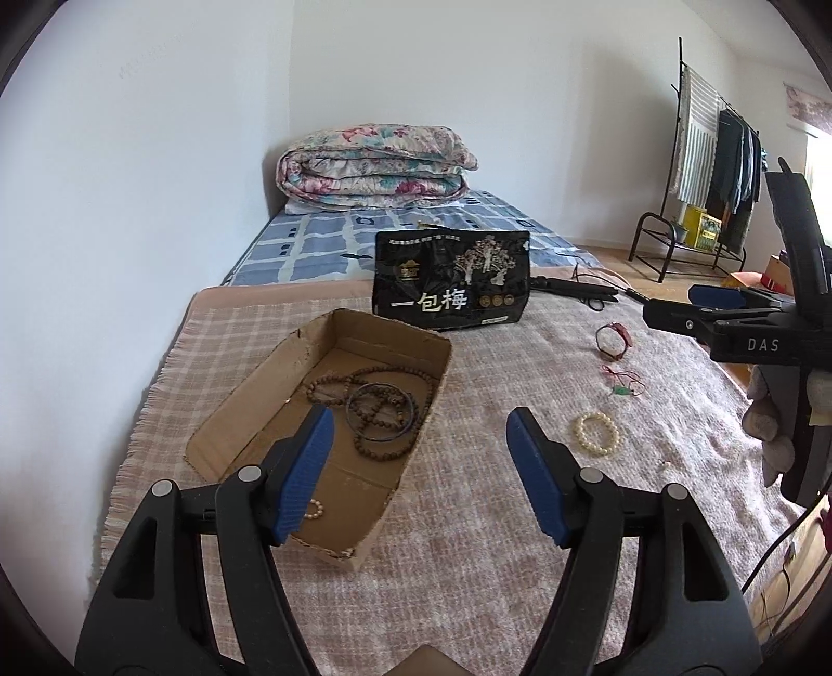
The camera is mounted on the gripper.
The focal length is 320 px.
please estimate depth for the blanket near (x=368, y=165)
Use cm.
104.8 centimeters.

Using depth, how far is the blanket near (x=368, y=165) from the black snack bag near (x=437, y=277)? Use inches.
About 32.4 inches, straight-line.

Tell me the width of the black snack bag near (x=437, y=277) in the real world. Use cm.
It measures about 14.5 centimeters.

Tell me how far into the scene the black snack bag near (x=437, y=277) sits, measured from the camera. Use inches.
I'd say 17.4 inches.

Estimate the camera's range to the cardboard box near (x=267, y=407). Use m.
0.309 meters.

